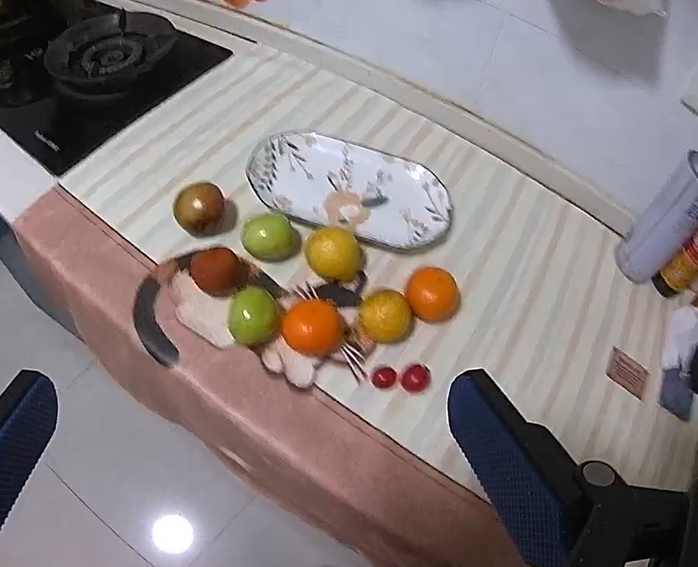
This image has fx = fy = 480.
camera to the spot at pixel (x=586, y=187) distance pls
68.7cm
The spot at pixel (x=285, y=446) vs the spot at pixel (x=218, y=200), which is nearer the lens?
the spot at pixel (x=285, y=446)
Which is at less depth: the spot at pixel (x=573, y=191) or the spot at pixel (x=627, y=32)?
the spot at pixel (x=627, y=32)
